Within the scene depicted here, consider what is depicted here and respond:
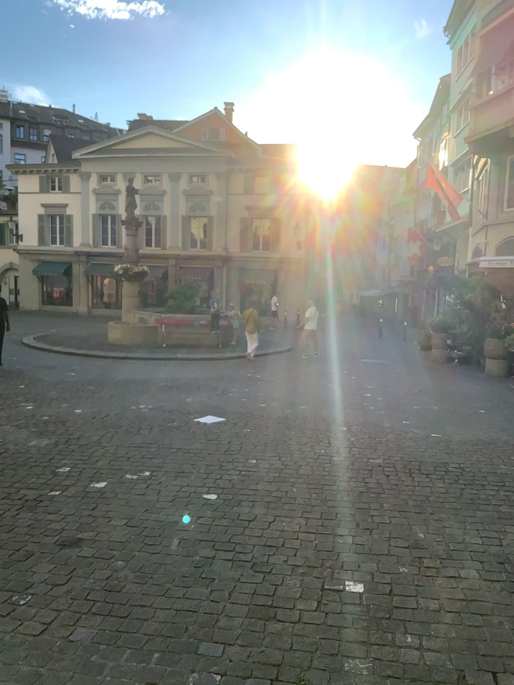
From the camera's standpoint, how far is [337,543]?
10.5 feet

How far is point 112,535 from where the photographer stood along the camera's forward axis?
3268mm

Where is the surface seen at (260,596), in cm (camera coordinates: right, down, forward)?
(2, 119, 261)

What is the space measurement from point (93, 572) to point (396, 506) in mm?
1961

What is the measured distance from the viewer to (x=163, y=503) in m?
3.77

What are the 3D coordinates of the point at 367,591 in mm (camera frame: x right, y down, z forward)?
(516, 1194, 2672)

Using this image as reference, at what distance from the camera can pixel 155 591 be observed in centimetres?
265

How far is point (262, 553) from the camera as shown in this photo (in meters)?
3.04

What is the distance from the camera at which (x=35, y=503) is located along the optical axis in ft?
12.4

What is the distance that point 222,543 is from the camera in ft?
10.4

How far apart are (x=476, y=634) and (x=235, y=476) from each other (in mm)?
2267

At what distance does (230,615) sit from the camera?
2.46m

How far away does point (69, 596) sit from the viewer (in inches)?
103

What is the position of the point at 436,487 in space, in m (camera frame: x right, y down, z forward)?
(1.30, 1.09, 4.13)
